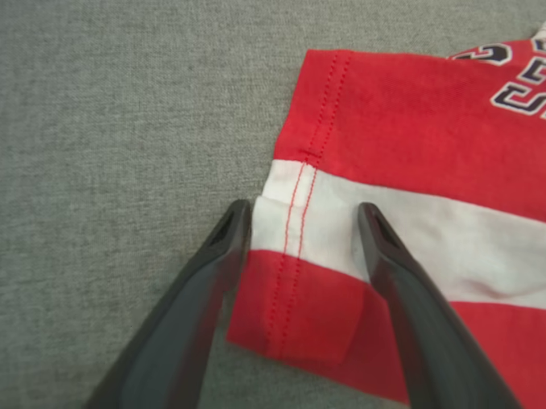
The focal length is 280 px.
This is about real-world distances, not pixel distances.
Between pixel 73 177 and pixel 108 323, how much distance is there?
0.046 m

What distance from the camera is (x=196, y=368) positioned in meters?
0.067

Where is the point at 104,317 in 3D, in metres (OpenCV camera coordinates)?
(-0.050, 0.034, 0.085)

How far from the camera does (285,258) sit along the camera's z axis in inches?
3.65

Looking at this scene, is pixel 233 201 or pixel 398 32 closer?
pixel 233 201

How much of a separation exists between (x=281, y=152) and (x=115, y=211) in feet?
0.188

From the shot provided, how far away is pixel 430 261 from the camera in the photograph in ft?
0.311

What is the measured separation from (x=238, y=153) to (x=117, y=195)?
0.041m

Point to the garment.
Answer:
(443,131)

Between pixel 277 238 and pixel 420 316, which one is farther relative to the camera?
pixel 277 238

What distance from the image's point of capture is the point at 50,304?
0.084 metres

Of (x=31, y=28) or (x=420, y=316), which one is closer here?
(x=420, y=316)

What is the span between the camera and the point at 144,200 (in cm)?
9.2

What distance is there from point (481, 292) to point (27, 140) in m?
0.162

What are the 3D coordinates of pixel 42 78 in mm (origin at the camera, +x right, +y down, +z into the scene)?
(-78, -43, 95)

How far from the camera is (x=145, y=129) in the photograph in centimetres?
9.6

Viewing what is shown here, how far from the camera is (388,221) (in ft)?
0.320

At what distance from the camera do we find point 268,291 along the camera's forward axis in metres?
0.091
